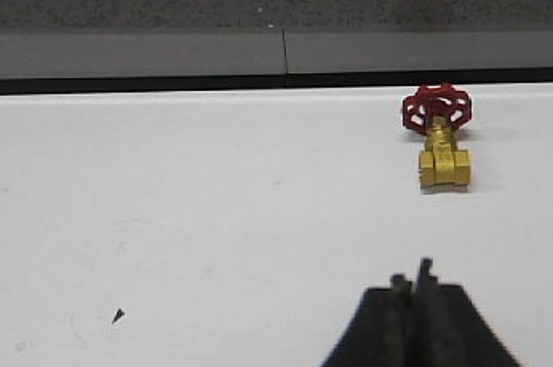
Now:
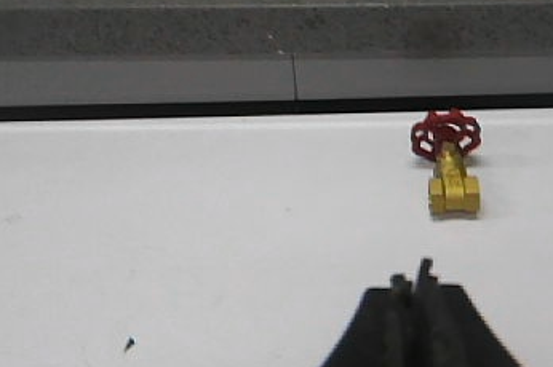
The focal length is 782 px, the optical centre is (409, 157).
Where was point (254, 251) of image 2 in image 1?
[244, 224]
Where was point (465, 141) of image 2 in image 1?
[456, 115]
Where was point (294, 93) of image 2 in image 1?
[285, 67]
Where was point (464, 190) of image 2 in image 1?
[454, 164]
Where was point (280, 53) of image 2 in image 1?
[270, 27]
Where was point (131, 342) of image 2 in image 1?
[120, 313]
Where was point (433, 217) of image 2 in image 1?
[423, 190]
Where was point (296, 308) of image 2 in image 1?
[285, 281]
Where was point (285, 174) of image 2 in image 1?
[275, 148]
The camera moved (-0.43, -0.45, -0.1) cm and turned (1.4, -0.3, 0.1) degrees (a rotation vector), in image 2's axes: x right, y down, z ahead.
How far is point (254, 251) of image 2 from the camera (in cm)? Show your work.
Same point in image 1: (244, 224)
Lens distortion: small
Without the rotation = (244, 224) rotated by (-1.4, 0.3, -0.1) degrees = (248, 243)
Disparity in y = 243 - 251 = -8 px, too small to triangulate
Estimated depth ~ 50.9 cm
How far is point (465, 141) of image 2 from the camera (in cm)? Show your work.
Same point in image 1: (456, 115)
Lens distortion: small
Without the rotation = (456, 115) rotated by (-1.4, 0.3, -0.1) degrees = (460, 134)
Disparity in y = 134 - 141 = -7 px, too small to triangulate
Estimated depth ~ 57.2 cm
